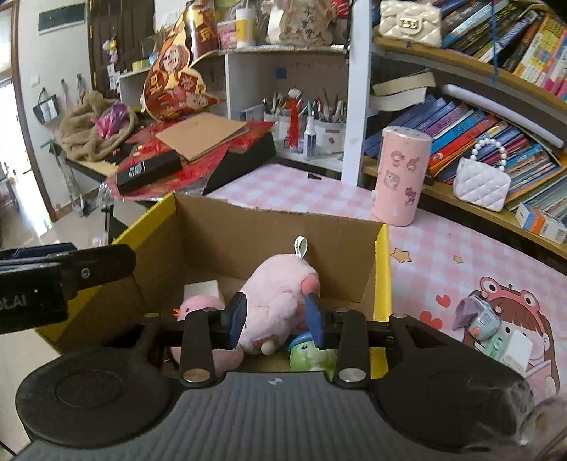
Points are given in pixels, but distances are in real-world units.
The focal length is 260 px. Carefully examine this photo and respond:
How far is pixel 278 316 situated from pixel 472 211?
0.48 meters

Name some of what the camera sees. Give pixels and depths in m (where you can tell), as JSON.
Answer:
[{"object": "pink plush chick", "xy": [198, 305]}, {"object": "larger pink plush pig", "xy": [279, 287], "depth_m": 0.242}, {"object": "blue cap", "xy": [301, 339], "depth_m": 0.230}, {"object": "pink cylinder", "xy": [400, 176], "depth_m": 0.393}, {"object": "white block", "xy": [202, 287], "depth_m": 0.293}]

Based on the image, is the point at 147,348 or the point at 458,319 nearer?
the point at 147,348

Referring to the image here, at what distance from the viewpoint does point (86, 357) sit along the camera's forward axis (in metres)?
0.05

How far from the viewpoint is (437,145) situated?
48.3 cm

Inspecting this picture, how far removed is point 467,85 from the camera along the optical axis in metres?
0.39

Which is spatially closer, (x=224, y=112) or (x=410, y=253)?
(x=410, y=253)

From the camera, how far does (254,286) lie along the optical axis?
254 millimetres

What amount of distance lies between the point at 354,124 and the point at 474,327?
0.44 metres

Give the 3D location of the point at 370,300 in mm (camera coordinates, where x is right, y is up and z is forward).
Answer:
(92, -62, 237)

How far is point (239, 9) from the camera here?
21.20 inches

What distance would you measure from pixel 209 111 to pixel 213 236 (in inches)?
25.78

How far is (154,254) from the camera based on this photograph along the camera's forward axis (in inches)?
10.78

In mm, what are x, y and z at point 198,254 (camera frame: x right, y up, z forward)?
(-97, -24, 331)

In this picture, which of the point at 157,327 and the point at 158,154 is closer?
the point at 157,327

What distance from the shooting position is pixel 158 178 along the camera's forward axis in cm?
54.8

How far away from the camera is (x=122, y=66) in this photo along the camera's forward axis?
1344mm

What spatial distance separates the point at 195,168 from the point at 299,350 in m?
0.46
